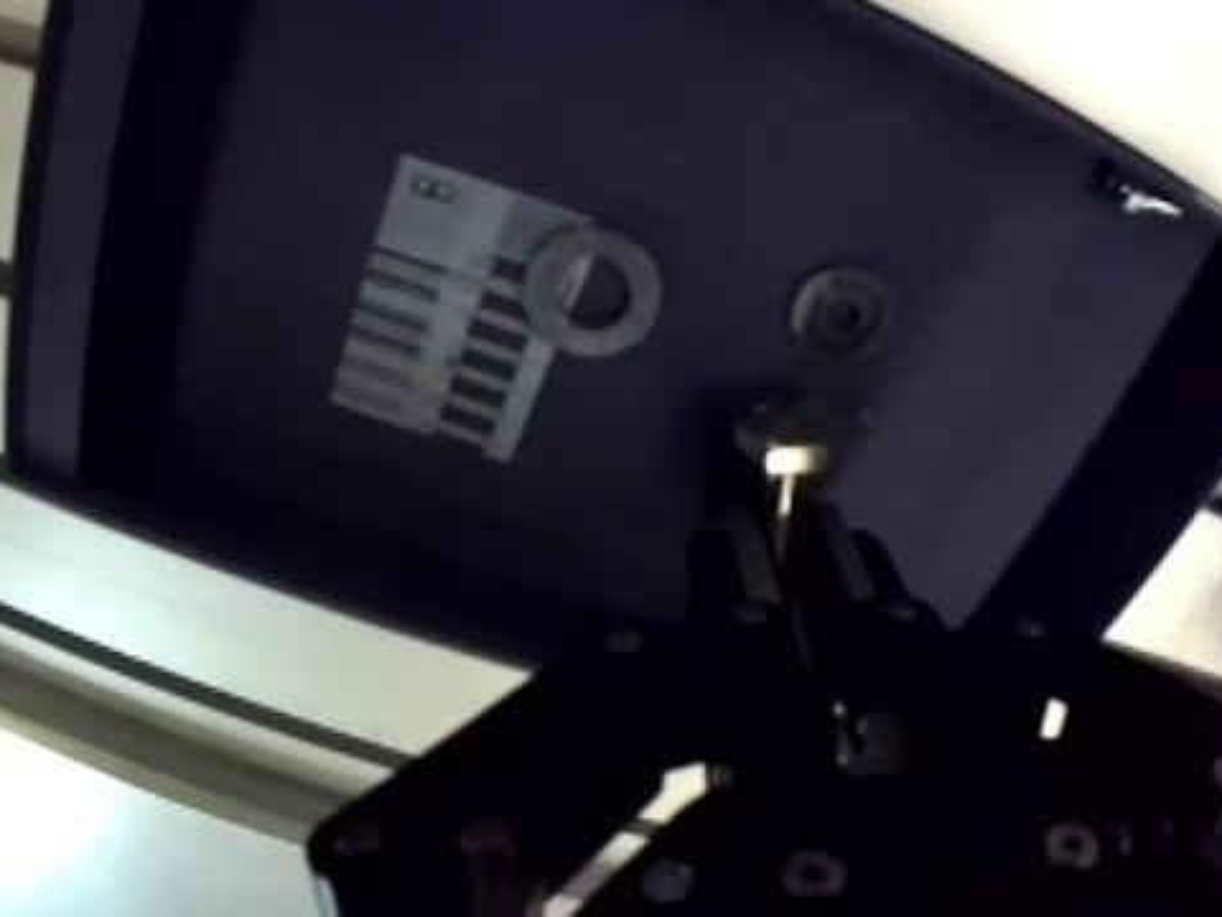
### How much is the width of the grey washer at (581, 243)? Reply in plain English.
The span of the grey washer at (581, 243) from edge to edge is 2.3 cm.

